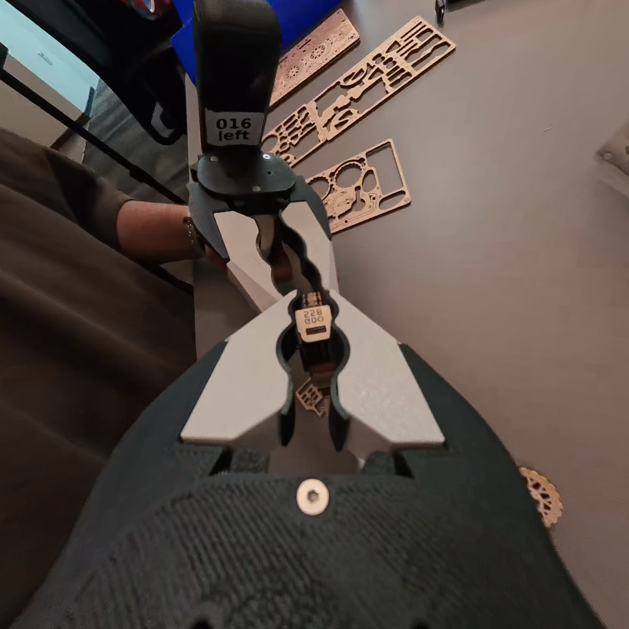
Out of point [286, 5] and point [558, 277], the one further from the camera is point [286, 5].
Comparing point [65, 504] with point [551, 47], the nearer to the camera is point [65, 504].
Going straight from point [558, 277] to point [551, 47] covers 9.2 in.
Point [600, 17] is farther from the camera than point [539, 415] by 2.1 in.
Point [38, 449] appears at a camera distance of 7.5 in.
